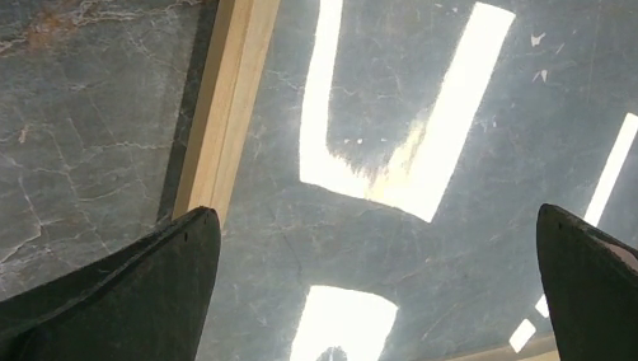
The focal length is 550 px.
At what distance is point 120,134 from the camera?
0.689 feet

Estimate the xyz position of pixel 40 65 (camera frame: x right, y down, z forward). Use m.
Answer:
(-0.090, -0.038, 0.187)

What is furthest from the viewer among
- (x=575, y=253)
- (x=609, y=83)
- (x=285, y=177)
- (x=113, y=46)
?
(x=609, y=83)

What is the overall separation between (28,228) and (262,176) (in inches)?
3.51

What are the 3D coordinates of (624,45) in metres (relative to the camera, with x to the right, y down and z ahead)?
(0.195, -0.086, 0.327)

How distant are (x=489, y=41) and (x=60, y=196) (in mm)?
206

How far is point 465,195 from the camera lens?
0.32m

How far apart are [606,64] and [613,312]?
283mm

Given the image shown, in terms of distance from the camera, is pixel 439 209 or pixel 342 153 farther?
pixel 439 209

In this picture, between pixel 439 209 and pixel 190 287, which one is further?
pixel 439 209

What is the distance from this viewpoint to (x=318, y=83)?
23.8 centimetres

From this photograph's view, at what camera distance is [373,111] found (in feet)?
0.85

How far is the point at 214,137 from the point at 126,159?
3.4 centimetres

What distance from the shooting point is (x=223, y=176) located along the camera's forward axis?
0.22 m

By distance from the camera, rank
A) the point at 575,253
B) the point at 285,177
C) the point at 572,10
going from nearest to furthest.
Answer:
1. the point at 575,253
2. the point at 285,177
3. the point at 572,10

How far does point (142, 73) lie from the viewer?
0.666 feet

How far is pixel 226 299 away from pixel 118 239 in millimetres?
63

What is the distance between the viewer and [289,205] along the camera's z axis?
0.856ft

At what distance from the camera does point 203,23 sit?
0.20 metres

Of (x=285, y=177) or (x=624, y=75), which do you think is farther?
(x=624, y=75)

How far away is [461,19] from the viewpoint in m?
0.26

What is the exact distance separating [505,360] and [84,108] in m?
0.35

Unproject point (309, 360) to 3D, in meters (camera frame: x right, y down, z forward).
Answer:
(-0.004, 0.101, 0.318)
